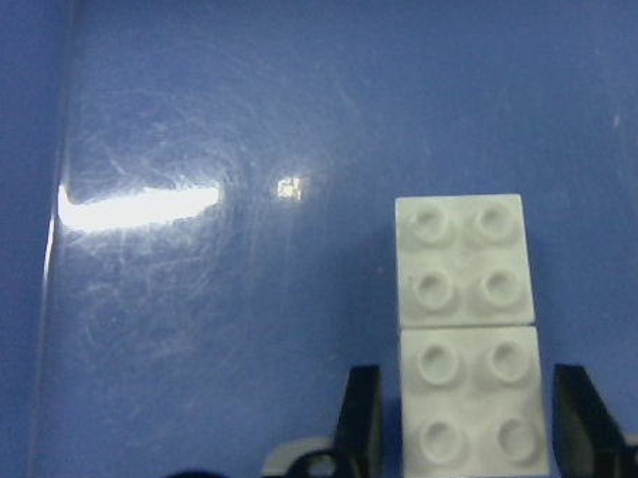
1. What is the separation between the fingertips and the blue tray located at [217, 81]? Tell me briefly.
approx 0.12 meters
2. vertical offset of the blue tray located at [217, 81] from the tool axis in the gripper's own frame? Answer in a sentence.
Move the gripper 0.08 meters up.
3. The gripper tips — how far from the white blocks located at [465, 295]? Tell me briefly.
My estimate: 0.03 meters.
